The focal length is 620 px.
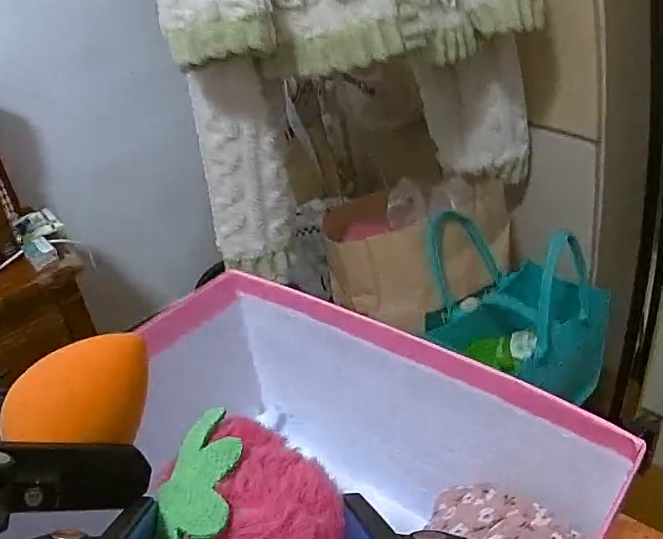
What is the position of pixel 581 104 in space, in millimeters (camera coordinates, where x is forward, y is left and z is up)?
(991, -430, 292)

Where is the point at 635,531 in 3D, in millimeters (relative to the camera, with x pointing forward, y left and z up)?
(268, -158, -122)

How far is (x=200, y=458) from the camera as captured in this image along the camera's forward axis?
141mm

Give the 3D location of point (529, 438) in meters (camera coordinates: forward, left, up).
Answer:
(0.217, -0.075, -0.059)

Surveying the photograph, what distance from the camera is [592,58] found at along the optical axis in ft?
3.055

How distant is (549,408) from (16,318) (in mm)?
898

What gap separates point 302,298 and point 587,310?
74.2 centimetres

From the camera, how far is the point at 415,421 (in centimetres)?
26.1

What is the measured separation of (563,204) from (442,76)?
32.6 centimetres

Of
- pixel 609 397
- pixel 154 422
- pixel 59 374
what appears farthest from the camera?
pixel 609 397

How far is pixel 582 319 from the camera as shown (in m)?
0.889

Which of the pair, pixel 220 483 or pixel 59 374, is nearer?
pixel 220 483

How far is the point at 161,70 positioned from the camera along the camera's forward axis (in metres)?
1.312

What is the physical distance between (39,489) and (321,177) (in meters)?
1.303

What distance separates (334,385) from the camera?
0.291 metres

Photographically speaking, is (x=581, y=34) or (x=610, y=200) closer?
(x=581, y=34)

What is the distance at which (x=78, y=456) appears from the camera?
0.437 feet

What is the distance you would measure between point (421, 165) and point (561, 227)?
31.0 centimetres

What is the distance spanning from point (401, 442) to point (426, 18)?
2.283 feet

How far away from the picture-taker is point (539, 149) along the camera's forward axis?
1.099m

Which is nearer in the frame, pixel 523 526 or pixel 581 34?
pixel 523 526

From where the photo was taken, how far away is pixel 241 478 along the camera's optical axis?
13.5cm

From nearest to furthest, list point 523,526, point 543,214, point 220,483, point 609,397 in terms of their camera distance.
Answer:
point 220,483, point 523,526, point 609,397, point 543,214
